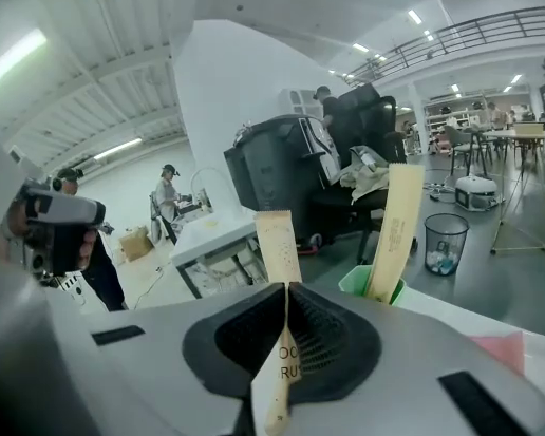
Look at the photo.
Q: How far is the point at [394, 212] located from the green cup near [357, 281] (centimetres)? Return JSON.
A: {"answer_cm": 9.8}
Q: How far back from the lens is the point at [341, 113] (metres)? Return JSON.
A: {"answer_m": 1.044}
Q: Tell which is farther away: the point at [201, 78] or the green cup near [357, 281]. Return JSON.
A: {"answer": "point at [201, 78]"}
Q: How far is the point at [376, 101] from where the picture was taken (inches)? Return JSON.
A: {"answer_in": 31.8}
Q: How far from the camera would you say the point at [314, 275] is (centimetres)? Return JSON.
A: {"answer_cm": 101.4}
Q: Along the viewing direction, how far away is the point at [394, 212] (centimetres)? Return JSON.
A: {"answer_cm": 13.5}
